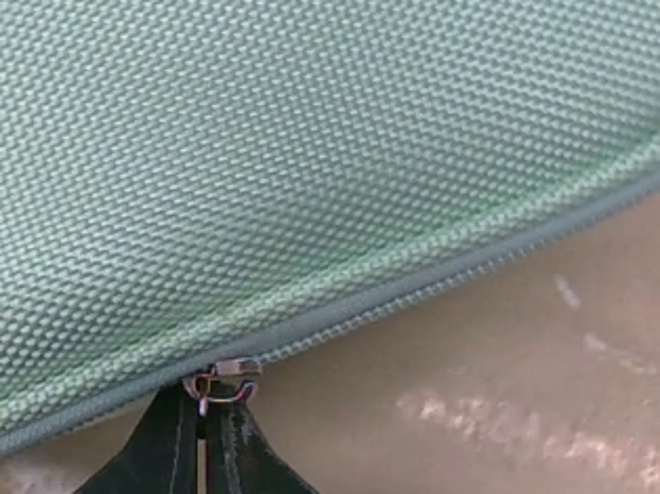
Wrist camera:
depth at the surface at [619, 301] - 20.8 cm
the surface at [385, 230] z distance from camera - 12.6 cm
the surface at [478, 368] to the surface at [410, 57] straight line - 9.8 cm
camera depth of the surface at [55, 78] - 12.6 cm
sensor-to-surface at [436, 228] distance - 12.8 cm
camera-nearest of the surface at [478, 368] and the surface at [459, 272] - the surface at [459, 272]
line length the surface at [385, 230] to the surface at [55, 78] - 5.6 cm
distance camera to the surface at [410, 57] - 12.9 cm
